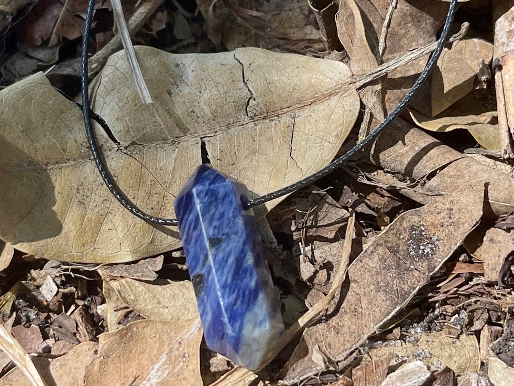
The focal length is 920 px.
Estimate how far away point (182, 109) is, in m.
0.178
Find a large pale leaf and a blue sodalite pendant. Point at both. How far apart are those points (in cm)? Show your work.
Large pale leaf: at (152, 143), depth ≈ 17.7 cm
Blue sodalite pendant: at (227, 268), depth ≈ 16.3 cm
Offset across the image ≈ 2.7 cm
Depth offset = 17.7 - 16.3 = 1.4 cm
Total distance = √(offset across the image² + depth offset²) = √(2.7² + 1.4²) = 3.0 cm
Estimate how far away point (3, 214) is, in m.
0.166
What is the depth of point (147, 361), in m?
0.166
